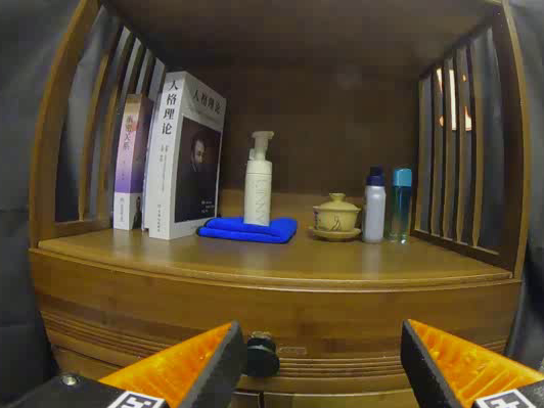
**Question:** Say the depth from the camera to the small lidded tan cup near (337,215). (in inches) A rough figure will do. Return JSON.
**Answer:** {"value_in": 21}

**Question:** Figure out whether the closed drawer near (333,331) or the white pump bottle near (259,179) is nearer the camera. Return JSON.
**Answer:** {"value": "closed drawer"}

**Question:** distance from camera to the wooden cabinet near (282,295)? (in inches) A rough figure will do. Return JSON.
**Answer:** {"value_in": 11}

